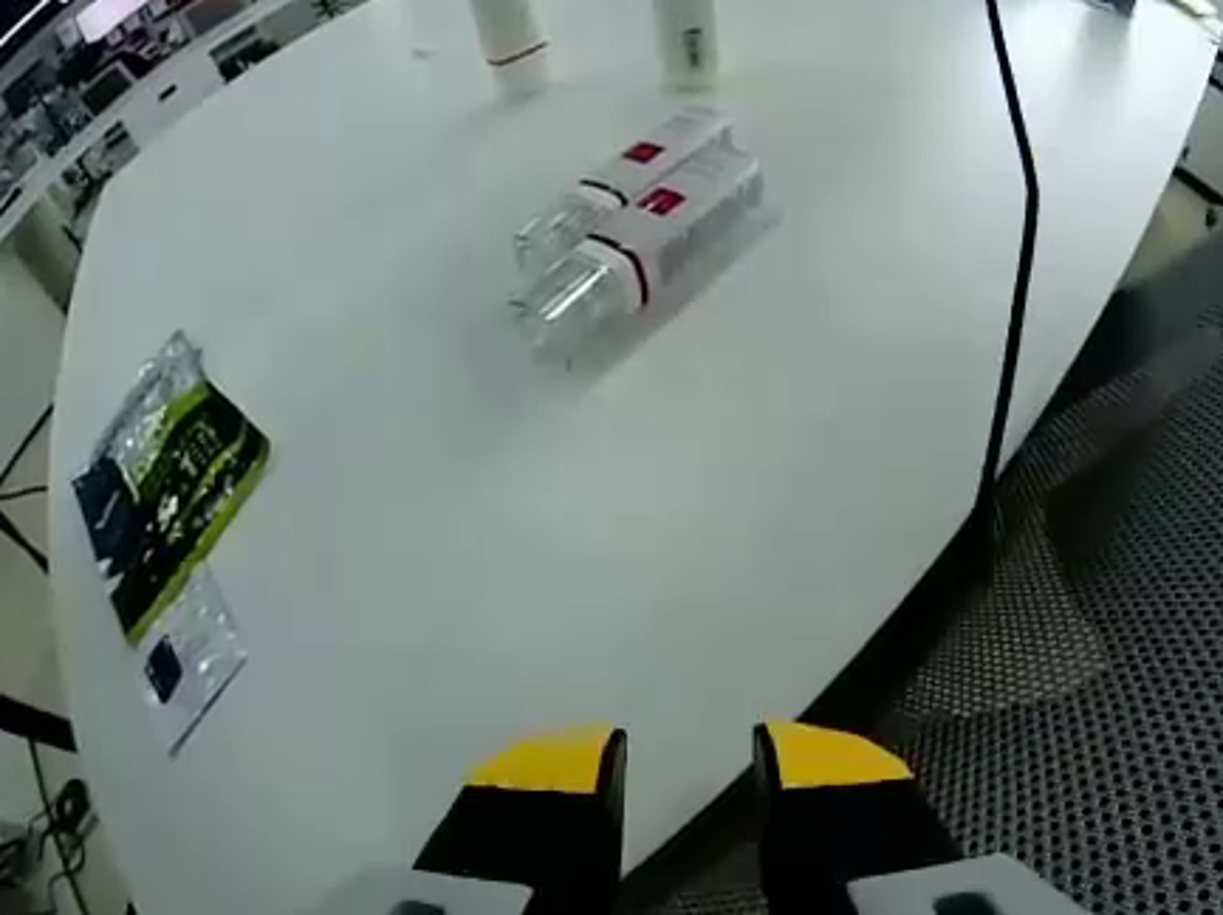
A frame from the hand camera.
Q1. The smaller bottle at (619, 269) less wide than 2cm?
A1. no

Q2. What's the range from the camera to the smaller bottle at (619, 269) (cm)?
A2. about 20.3cm

